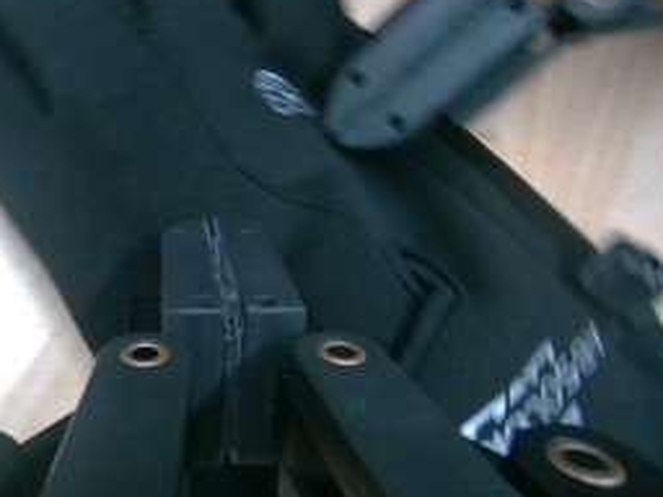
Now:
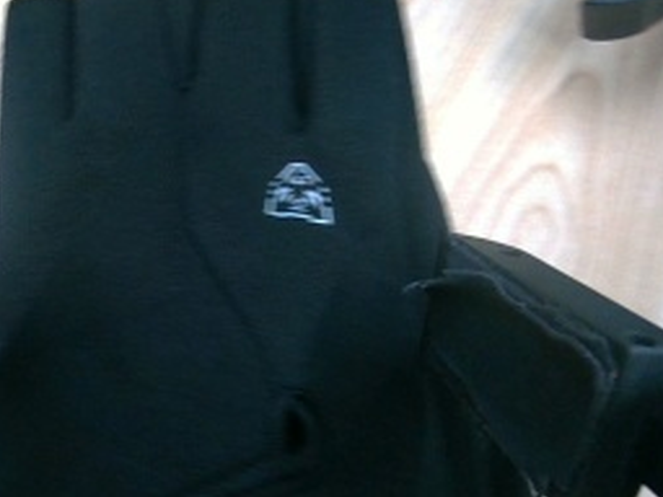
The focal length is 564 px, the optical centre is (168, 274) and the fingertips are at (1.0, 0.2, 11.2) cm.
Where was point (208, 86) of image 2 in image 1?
[163, 22]
